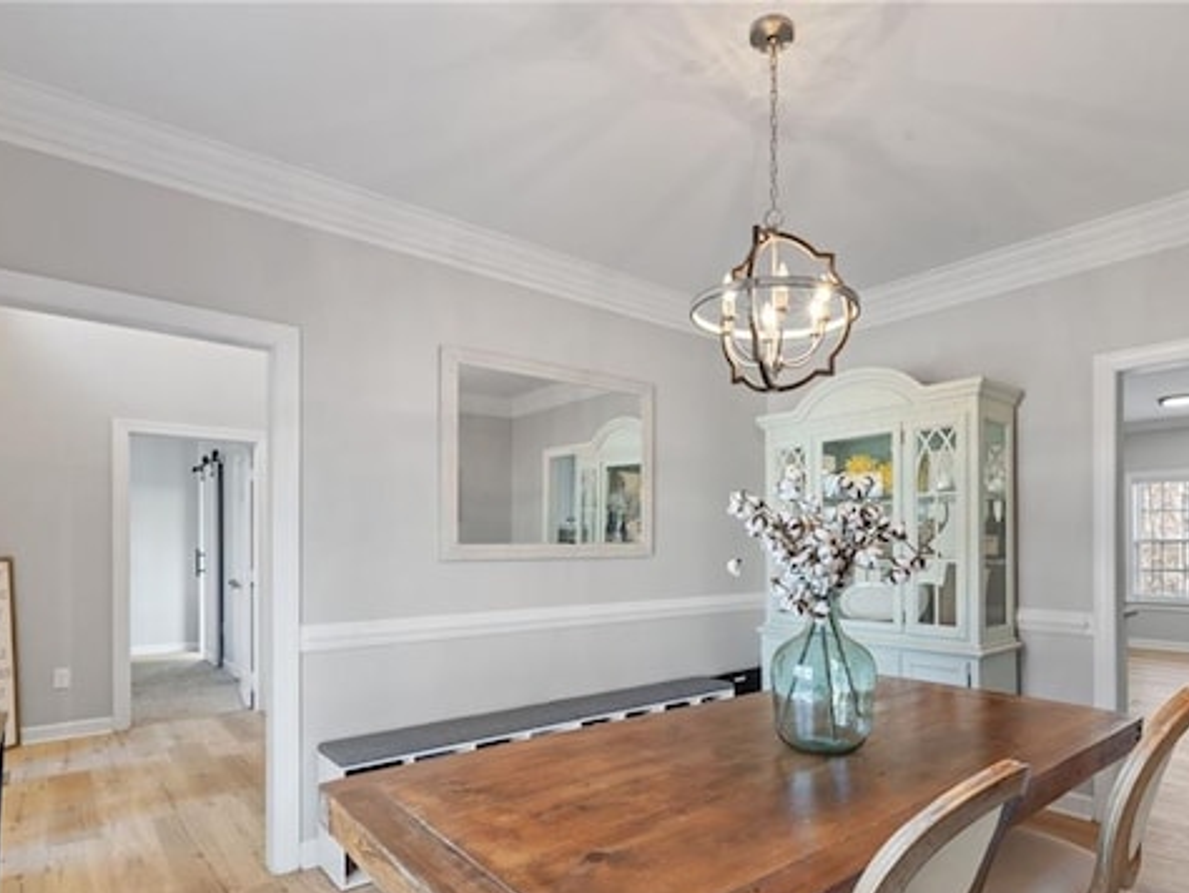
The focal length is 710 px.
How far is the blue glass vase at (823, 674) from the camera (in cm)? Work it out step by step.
Edges: (830, 612), (830, 755)
Real size ~ 34.0 cm
Size in pixels = 755 - 612 = 143 px
Depth = focal length * real size / size in pixels = 710 * 34.0 / 143 = 168.8 cm
